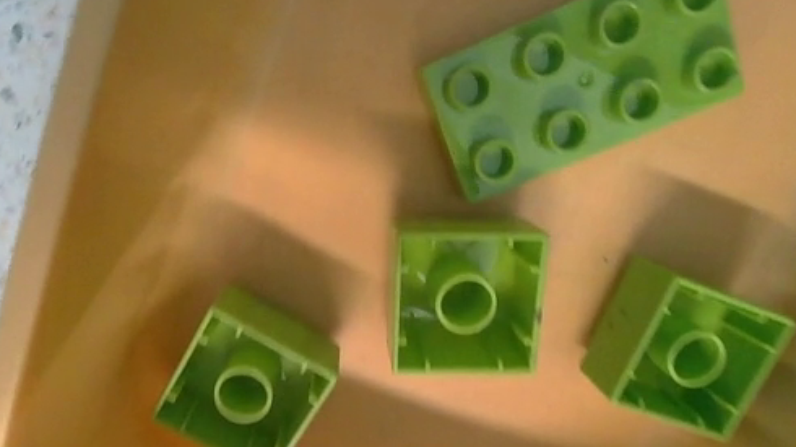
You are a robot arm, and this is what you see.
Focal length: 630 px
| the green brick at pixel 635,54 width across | 31 mm. |
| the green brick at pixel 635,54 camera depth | 133 mm. |
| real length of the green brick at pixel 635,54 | 63 mm. |
